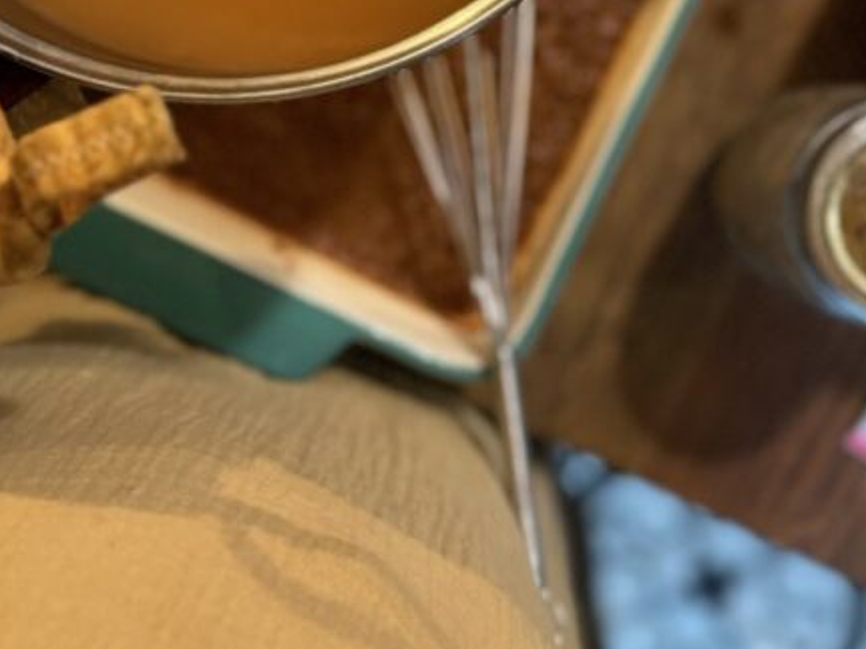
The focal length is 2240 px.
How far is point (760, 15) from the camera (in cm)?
79.4
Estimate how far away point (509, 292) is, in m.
0.759
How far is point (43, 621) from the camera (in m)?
0.537
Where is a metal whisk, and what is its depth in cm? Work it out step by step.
Location: (485, 203)
Opposite edges: (465, 39), (551, 601)
Apparent span = √((551 - 465)² + (601 - 39)²) = 569 px
Real span ≈ 19.3 cm
Distance = focal length × real span / apparent span = 2240 × 19.3 / 569 = 76.0 cm
